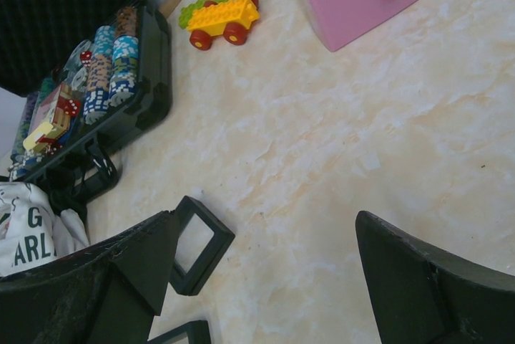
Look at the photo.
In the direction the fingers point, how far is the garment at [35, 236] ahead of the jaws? 98mm
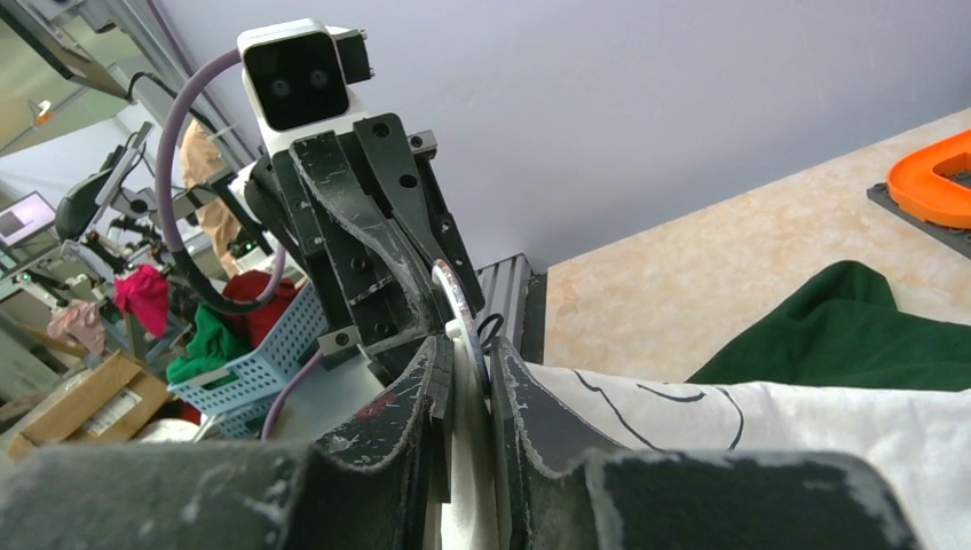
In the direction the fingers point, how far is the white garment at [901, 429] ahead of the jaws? 31mm
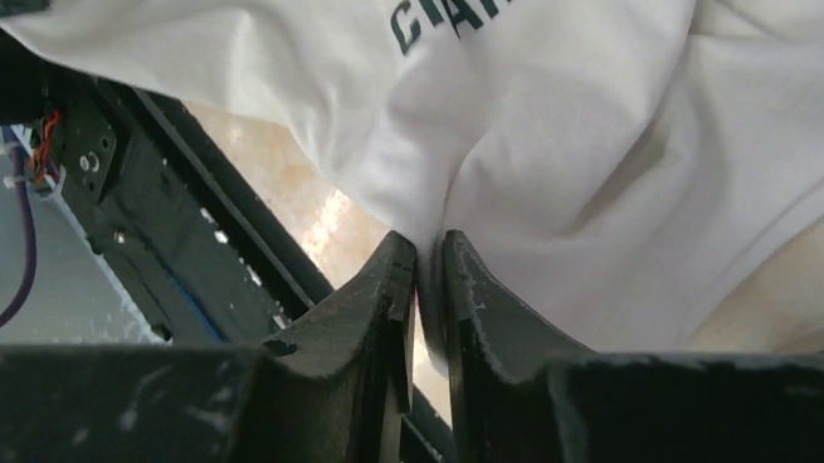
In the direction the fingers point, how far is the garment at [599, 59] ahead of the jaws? 55mm
